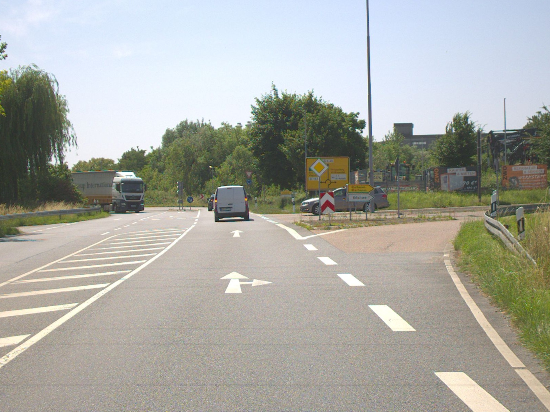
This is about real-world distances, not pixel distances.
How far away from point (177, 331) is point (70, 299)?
4.41 m

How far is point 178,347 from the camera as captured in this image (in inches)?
453

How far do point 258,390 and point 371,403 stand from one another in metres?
1.00

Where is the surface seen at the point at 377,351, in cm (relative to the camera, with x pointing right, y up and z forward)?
(96, -137, 1113)

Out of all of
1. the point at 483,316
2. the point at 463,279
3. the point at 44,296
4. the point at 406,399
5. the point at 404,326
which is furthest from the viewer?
the point at 463,279

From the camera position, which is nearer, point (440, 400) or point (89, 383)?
point (440, 400)

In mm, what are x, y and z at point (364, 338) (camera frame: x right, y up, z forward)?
(922, -1355, 12157)

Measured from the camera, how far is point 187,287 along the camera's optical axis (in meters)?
18.7

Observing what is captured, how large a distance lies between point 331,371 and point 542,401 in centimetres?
212

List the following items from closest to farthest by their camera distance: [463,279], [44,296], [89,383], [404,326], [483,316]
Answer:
[89,383] < [404,326] < [483,316] < [44,296] < [463,279]

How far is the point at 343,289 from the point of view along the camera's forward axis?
59.1 feet

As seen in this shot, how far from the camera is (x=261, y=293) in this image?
17.4m

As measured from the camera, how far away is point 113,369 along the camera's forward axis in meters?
10.3

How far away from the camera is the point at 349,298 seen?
16.6 m

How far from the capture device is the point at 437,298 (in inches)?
649

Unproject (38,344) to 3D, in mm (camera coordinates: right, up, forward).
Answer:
(-2380, -1387, 11872)

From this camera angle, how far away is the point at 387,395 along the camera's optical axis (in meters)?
8.91

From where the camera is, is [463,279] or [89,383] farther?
[463,279]

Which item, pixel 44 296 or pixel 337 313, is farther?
pixel 44 296

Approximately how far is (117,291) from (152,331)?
5365 millimetres

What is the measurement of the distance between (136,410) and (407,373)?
2672mm

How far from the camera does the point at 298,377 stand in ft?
31.8

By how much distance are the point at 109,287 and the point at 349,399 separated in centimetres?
1078
